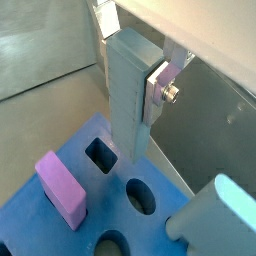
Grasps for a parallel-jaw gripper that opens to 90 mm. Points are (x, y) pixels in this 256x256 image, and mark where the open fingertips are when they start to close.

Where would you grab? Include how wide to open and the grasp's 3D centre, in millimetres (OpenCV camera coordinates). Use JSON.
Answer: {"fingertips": [[46, 215], [78, 177]], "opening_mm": 44, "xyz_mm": [-69, 57, 174]}

